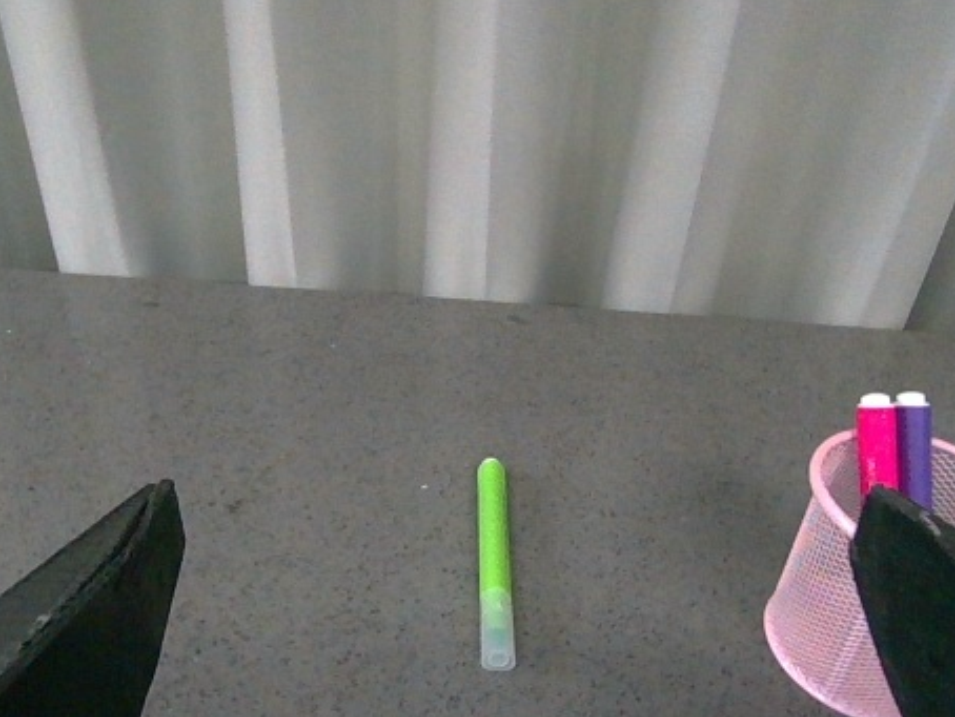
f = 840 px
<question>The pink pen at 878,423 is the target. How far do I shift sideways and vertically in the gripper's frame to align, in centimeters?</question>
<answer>17.4 right, 13.0 down</answer>
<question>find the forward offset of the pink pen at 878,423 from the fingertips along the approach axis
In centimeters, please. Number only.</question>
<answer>20.2</answer>
